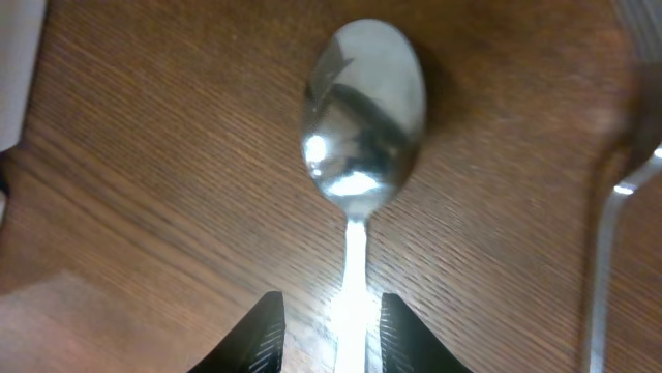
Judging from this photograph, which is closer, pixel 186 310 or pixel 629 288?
pixel 629 288

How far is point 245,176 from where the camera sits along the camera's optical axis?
0.452ft

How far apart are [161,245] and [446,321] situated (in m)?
0.131

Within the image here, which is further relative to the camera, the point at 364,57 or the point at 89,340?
the point at 89,340

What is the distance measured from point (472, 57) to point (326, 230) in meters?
0.084

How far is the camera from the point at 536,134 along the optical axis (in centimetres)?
11.8

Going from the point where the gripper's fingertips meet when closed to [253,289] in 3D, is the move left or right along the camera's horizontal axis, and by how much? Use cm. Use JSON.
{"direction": "left", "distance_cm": 3.3}

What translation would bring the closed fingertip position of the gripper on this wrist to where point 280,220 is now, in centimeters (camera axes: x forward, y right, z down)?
(4.6, -2.0, -2.0)

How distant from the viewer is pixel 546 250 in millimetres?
128

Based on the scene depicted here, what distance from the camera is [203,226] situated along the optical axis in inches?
5.79

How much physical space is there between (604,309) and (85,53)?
0.755 ft

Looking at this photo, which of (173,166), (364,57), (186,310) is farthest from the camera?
(186,310)

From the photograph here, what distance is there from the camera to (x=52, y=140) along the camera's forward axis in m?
0.146

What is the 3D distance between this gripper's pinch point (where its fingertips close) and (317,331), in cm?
6.7

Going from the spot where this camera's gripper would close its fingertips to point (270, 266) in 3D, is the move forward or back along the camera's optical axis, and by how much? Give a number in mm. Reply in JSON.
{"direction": "forward", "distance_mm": 53}

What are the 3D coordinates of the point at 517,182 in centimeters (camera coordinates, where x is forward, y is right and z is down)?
(12.3, 7.0, -0.1)

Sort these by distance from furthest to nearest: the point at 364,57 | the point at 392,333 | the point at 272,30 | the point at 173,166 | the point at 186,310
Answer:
the point at 186,310
the point at 173,166
the point at 272,30
the point at 364,57
the point at 392,333

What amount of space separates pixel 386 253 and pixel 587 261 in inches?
2.99

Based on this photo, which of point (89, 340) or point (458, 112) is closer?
point (458, 112)

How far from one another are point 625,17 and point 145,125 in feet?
0.572

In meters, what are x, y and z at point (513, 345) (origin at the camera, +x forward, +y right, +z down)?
(0.142, 0.079, 0.068)

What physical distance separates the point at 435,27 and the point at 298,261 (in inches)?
4.11

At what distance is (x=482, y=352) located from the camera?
0.145 meters

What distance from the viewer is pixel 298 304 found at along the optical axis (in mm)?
151

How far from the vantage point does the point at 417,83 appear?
3.99 inches

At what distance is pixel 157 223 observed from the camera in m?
0.150

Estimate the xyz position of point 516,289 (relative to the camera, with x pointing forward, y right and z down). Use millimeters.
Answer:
(134, 76, 42)
